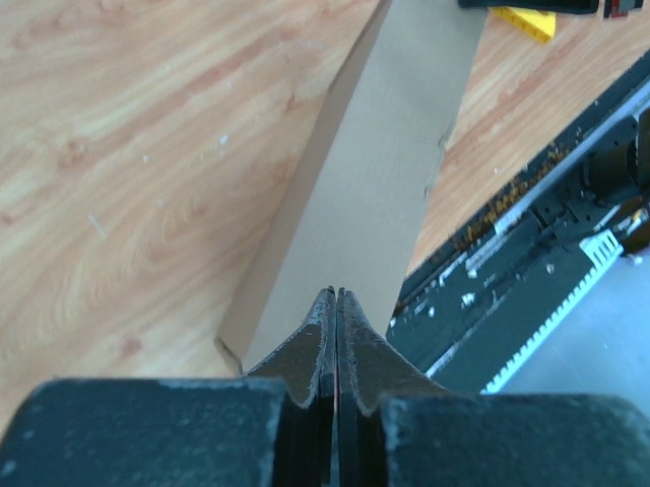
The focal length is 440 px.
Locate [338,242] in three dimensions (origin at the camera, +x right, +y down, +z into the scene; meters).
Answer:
(0.007, 0.000, 0.227)

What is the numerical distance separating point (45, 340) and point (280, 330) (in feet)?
0.811

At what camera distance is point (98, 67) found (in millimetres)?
391

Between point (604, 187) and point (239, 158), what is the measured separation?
1.297 feet

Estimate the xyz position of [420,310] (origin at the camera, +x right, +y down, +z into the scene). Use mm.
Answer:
(96, 67, 434)

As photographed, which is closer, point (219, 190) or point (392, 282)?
point (392, 282)

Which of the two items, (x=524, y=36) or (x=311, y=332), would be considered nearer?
(x=311, y=332)

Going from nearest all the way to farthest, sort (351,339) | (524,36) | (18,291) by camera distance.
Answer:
(351,339) < (18,291) < (524,36)

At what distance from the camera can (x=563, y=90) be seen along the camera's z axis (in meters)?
0.516

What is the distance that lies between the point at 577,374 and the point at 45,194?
1.795 feet

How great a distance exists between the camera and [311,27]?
447 mm

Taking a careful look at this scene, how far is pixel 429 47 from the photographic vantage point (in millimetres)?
256

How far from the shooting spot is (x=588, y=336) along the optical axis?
1.559 feet

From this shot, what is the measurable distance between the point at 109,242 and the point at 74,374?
0.109 meters

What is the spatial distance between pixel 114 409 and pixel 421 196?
22.4 centimetres

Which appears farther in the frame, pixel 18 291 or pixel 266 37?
pixel 266 37

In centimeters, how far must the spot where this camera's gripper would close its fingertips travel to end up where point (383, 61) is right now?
15.8

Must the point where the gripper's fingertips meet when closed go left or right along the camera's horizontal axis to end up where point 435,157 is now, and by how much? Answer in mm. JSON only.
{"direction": "right", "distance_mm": 59}

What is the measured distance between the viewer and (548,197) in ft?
1.592

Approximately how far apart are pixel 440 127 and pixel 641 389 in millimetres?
442

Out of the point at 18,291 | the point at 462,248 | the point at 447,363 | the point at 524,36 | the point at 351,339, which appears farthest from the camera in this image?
the point at 524,36

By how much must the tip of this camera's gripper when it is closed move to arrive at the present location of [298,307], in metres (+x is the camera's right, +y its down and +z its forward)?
(-0.017, 0.013, 0.068)

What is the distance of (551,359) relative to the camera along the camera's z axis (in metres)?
0.460

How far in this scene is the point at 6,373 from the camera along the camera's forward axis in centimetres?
34.4

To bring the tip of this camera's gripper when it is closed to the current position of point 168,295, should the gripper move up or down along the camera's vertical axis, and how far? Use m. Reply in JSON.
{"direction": "down", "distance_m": 0.026}

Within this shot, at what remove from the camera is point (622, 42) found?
0.552 metres

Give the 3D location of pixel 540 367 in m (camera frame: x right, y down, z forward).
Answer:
(0.230, 0.132, 0.455)
